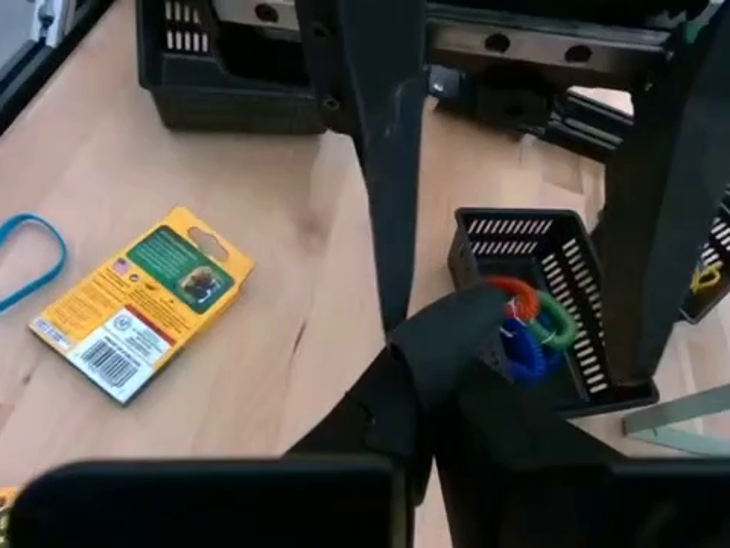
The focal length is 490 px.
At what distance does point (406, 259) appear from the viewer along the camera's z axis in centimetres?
9.6

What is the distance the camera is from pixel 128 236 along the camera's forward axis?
13.02 inches

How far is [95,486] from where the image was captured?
3.4 cm

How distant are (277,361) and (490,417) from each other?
26.3cm

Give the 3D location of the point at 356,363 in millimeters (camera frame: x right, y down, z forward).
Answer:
(-5, 60, 332)

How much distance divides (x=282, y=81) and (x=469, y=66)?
0.194 ft

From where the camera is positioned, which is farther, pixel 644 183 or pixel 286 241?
pixel 286 241

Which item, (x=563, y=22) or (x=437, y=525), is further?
(x=437, y=525)

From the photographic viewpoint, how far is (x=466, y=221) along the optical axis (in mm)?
359

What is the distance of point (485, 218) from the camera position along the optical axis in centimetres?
36.5

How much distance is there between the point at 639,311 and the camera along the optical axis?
0.09 meters

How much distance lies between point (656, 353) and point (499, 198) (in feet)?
1.24

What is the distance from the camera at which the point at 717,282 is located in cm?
41.9

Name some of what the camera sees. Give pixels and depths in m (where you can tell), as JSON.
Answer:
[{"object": "mesh tray", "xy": [580, 353]}, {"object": "small black clip", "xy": [453, 344], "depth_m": 0.088}]

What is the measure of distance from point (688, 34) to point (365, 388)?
10.6 centimetres

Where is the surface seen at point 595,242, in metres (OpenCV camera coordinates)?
(0.194, -0.026, 0.411)

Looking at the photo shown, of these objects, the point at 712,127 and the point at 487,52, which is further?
the point at 487,52

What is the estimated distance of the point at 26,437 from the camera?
0.26 m
